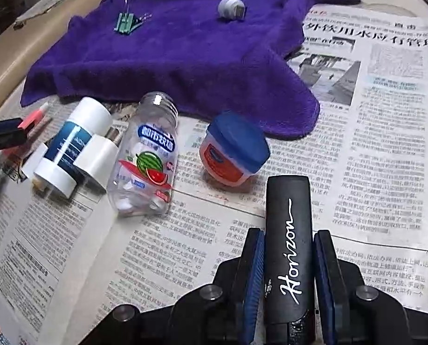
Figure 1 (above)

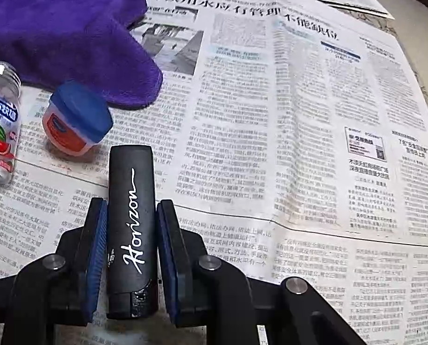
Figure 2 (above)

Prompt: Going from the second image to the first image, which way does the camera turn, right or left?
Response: left

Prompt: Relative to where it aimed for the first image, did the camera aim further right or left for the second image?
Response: right

